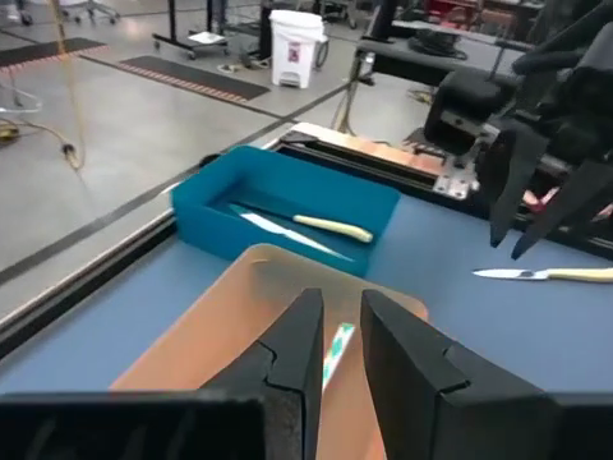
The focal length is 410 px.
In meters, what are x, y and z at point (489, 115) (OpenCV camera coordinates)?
(0.132, -0.083, 0.298)

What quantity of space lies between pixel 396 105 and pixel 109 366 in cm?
370.0

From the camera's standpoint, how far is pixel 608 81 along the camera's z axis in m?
0.24

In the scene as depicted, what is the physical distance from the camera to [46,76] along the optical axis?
10.628 feet

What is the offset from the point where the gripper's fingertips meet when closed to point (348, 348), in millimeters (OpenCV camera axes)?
(31, 96, 295)

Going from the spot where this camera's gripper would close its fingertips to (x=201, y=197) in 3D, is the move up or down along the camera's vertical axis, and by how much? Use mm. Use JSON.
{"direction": "up", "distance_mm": 64}

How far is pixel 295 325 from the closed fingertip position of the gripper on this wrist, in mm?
30

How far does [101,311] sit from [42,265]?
57.65 inches

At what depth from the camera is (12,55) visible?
134.99 inches

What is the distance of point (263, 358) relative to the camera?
0.07 meters

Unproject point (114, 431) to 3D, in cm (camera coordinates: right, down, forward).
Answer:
(-1.7, 1.7, 3.5)

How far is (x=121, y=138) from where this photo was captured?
102.27 inches

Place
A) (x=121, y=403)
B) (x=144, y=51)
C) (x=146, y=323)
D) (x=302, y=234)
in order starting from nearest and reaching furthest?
(x=121, y=403)
(x=146, y=323)
(x=302, y=234)
(x=144, y=51)

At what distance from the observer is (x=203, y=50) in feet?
14.10

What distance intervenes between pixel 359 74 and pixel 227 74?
10.142 ft

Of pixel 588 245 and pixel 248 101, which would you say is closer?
pixel 588 245

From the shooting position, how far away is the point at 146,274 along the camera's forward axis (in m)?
0.46

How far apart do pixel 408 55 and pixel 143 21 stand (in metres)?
4.96

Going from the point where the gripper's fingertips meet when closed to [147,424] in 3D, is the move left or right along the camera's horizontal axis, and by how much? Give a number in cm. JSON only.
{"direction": "left", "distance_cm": 2.3}

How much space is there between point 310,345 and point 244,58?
14.615 ft

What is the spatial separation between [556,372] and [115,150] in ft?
8.37

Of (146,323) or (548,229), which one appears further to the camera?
(146,323)

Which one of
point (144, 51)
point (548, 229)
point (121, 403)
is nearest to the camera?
point (121, 403)

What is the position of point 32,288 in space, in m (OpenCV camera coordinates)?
(-1.017, 0.215, 1.516)

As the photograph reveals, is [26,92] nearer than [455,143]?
No

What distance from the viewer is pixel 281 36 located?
351.5 cm

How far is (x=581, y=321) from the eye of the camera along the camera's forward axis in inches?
19.42
